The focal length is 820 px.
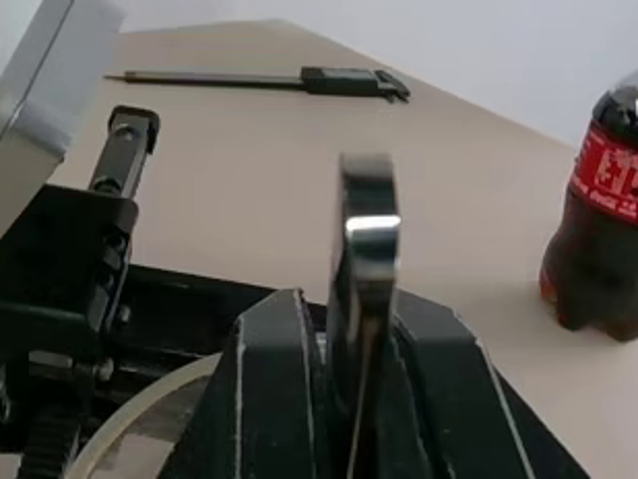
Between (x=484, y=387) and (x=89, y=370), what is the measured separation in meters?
0.11

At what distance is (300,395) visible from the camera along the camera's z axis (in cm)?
6.9

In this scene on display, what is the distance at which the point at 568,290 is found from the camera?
0.38 metres

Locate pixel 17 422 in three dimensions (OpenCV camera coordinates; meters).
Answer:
(-0.063, 0.038, 0.166)

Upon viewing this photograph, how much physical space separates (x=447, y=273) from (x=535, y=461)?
1.176 ft

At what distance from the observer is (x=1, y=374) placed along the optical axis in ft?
0.52

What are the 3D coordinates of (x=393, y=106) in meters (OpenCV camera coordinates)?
(0.056, -0.101, 0.631)

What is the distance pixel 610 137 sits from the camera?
35.6cm

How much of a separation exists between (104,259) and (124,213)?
0.049 ft

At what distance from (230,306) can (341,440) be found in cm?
10.8

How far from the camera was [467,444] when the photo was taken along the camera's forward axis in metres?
0.07

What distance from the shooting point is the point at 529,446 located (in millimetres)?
67

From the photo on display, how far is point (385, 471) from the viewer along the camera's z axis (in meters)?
0.06

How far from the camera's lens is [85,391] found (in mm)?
162

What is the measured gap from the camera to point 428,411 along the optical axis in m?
0.07

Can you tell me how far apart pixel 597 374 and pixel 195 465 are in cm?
33.3

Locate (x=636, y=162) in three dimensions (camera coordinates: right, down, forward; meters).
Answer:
(0.131, -0.032, 0.349)
